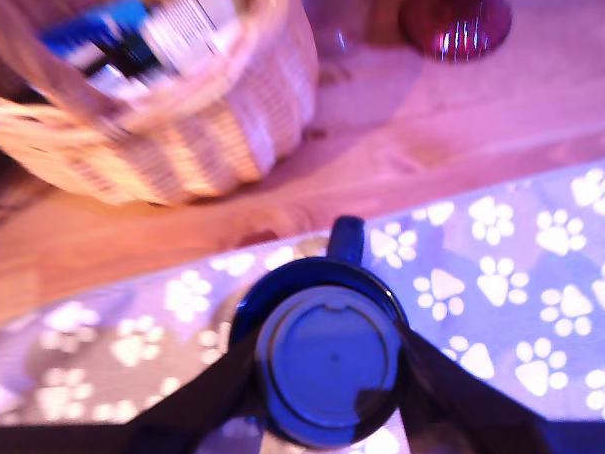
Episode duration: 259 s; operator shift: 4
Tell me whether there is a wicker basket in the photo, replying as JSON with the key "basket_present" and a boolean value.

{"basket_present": true}

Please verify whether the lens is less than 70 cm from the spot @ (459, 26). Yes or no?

yes

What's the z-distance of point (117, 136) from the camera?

Point (117, 136) sits about 22.7 cm away.

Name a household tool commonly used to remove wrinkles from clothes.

An iron

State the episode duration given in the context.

The episode duration is 259 s.

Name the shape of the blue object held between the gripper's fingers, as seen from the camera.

Round, like a disc

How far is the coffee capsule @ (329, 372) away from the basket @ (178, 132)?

approx 17.7 cm

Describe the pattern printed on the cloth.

The cloth is printed with white paw prints.

